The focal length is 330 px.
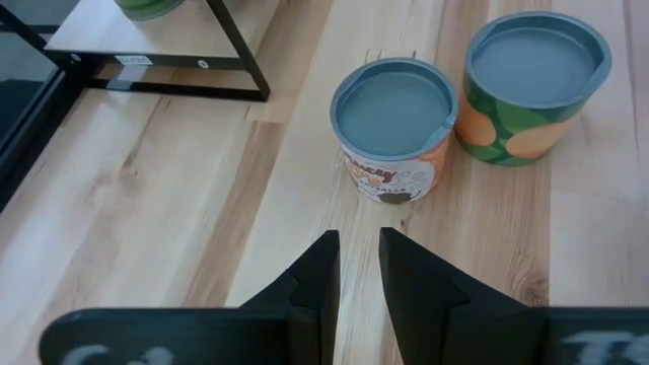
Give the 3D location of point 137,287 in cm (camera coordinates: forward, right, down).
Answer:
(22.0, -12.8, 6.8)

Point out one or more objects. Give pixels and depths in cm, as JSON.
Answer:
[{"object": "orange-labelled can", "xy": [393, 128], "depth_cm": 17.2}]

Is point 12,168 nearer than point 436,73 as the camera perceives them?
No

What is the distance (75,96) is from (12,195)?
0.343 feet

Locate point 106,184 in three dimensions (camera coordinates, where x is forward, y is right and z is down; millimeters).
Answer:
(264, -179, -2)

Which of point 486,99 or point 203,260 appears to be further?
point 203,260

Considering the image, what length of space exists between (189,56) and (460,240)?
224 millimetres

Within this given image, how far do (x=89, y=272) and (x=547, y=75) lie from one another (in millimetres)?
313

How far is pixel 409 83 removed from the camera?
7.13 inches

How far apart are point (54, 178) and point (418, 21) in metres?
0.335

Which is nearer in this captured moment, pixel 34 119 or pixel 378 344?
pixel 378 344

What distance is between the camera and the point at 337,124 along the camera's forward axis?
170mm

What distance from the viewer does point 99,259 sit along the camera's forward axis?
9.27 inches

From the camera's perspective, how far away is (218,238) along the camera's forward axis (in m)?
0.222

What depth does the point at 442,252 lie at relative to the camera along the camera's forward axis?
0.188 m

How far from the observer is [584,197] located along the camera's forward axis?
184mm

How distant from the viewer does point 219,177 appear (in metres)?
0.243

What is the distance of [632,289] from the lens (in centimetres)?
16.2
